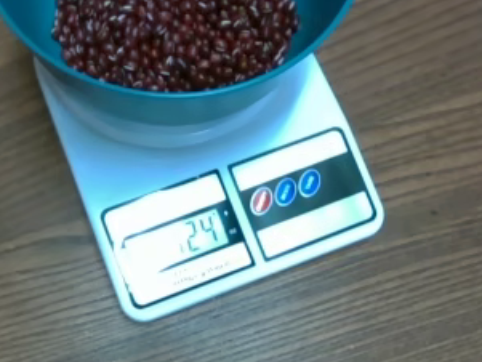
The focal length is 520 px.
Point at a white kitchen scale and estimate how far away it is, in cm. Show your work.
Pixel: (236, 196)
Endpoints: (80, 196), (337, 101)
Size in the image = √((337 − 80)² + (196 − 101)²) = 274 px
Physical size ≈ 15.2 cm
Depth = focal length × physical size ÷ size in the image = 520 × 15.2 ÷ 274 = 28.8 cm
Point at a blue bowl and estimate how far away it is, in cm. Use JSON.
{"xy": [181, 112], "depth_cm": 22.6}
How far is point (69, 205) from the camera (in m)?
0.299
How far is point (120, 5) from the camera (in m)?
0.270
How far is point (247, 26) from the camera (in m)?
0.266
